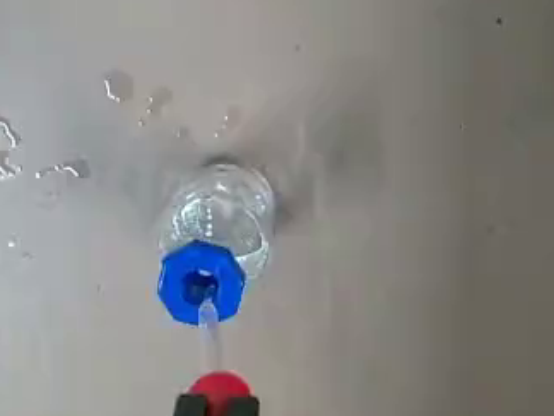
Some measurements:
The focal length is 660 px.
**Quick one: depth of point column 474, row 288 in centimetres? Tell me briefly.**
38 cm.

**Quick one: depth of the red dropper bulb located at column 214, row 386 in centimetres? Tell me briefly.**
16 cm.

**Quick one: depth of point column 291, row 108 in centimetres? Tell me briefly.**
35 cm.

